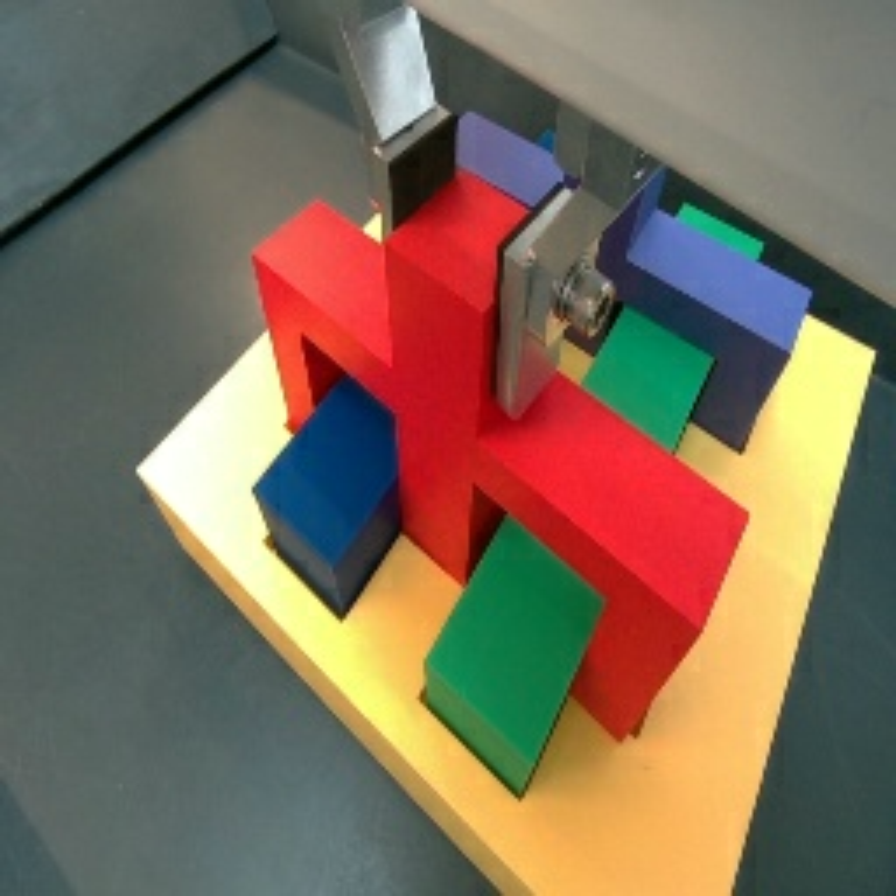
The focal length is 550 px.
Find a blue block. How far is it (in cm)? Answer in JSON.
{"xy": [327, 502], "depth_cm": 17.7}
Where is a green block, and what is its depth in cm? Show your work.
Pixel: (502, 666)
Opposite edges: (449, 623), (567, 682)
Span in the image = sqrt((567 - 449)^2 + (682 - 623)^2) = 132 px
Actual span: about 3.5 cm
Distance = focal length * actual span / span in the image = 550 * 3.5 / 132 = 14.6 cm
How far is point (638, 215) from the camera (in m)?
0.199
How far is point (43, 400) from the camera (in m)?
0.297
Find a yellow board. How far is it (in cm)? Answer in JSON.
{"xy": [666, 810], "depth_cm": 16.4}
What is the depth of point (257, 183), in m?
0.381
